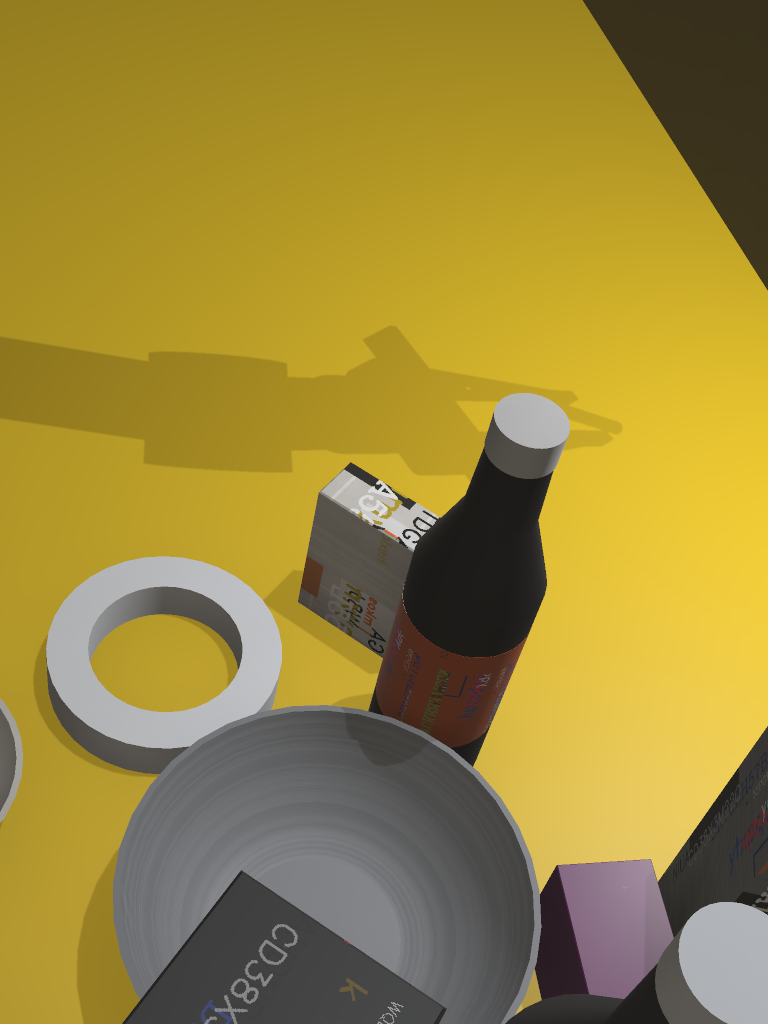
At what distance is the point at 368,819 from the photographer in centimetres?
63.3

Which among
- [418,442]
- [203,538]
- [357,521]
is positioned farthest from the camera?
[418,442]

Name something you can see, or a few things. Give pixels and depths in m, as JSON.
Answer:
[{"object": "bowl", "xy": [339, 852], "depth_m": 0.629}, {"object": "bottle", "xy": [475, 585], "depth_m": 0.552}]

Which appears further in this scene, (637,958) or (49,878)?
(49,878)

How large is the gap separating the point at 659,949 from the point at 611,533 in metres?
0.29

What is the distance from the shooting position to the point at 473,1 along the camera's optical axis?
1202 millimetres

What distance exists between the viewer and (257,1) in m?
1.14

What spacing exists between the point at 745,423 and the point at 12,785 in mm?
528

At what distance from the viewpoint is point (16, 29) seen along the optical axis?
105.1cm

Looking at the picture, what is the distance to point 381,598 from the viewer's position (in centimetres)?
68.1

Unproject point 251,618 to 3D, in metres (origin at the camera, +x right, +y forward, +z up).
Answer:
(-0.068, 0.685, -0.055)

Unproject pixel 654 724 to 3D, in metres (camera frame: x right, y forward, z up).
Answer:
(0.144, 0.713, -0.113)

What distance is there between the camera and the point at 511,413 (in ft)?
1.68

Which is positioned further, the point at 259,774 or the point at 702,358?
the point at 702,358

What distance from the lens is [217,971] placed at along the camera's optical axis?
29.0cm

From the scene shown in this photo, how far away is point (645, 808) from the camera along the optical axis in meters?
0.68

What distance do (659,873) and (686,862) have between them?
48 millimetres

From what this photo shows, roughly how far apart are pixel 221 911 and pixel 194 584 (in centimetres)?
40.3
